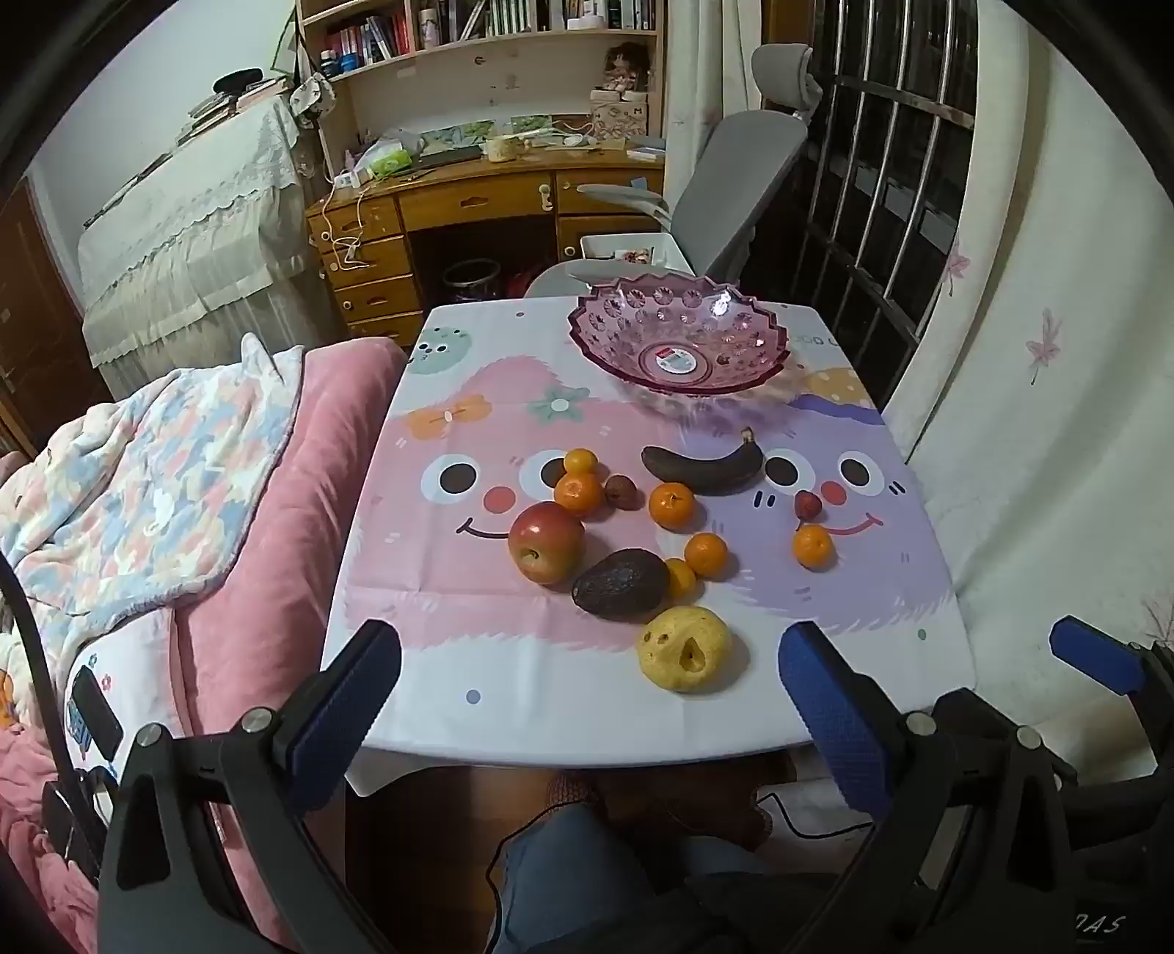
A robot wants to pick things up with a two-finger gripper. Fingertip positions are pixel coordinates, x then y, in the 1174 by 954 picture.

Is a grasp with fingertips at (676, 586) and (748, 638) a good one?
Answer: No

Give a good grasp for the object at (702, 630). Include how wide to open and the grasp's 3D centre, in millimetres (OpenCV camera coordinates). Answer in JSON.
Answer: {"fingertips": [[633, 624], [726, 677]], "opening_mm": 88, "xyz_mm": [76, 122, 340]}

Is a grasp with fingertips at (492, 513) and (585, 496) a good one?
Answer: No

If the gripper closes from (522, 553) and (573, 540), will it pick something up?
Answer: No

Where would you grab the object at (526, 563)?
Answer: [[499, 557], [597, 536]]

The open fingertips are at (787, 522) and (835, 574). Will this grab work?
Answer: Yes

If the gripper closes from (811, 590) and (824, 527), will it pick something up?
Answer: Yes

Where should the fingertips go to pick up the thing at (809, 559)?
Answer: [[784, 534], [829, 571]]

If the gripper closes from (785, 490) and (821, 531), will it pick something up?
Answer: Yes

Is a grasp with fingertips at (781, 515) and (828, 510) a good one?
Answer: Yes

